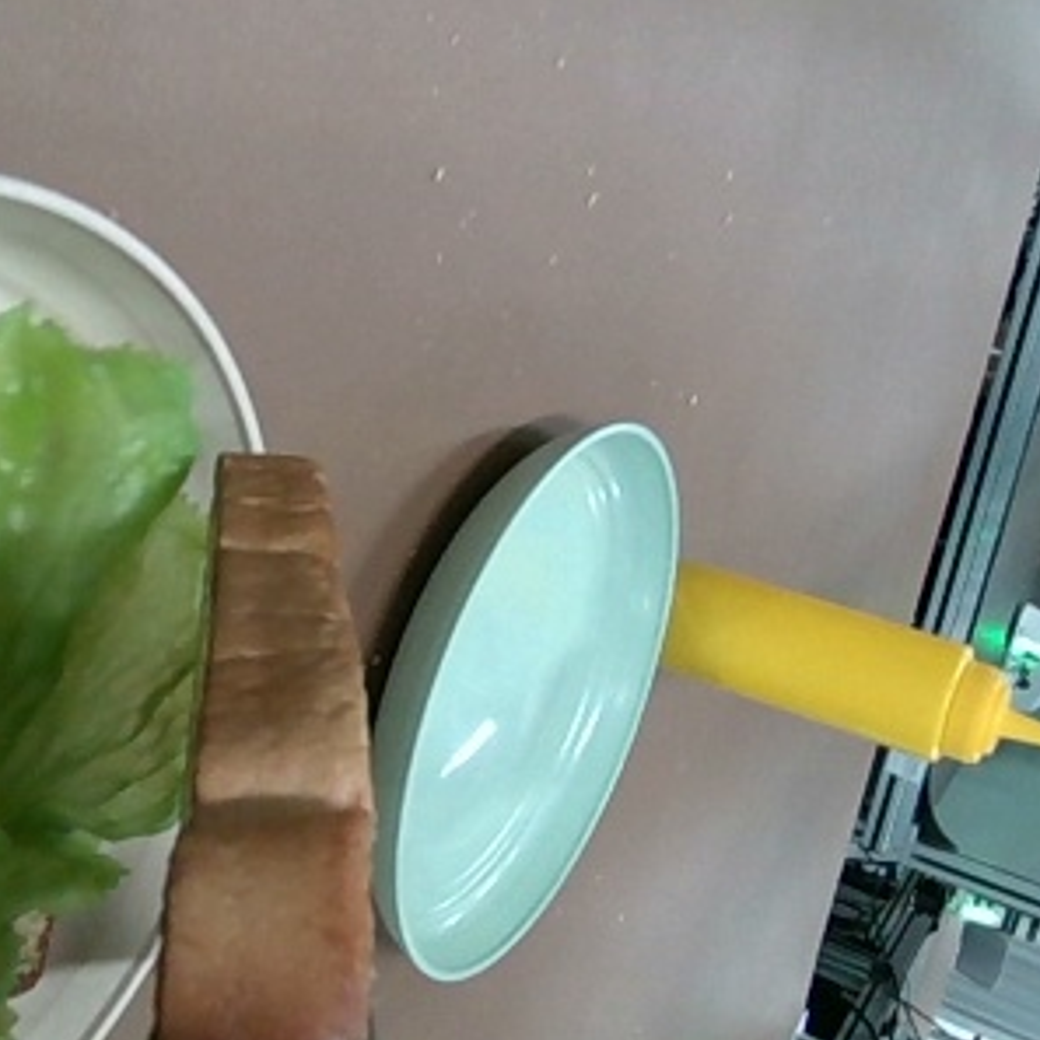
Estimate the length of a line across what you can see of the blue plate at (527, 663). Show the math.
Real size: about 19.3 cm
Opposite edges: (413, 961), (619, 425)
Apparent size = sqrt((619 - 413)^2 + (961 - 425)^2) = 574 px
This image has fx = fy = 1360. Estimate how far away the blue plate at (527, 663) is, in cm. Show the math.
Distance from the camera = focal length * real size / apparent size = 1360 * 19.3 / 574 = 45.7 cm
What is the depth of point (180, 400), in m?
0.233
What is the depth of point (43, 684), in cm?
22.0
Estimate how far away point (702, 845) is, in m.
0.850
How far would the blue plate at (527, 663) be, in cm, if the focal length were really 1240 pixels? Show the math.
Distance from the camera = focal length * real size / apparent size = 1240 * 19.3 / 574 = 41.7 cm
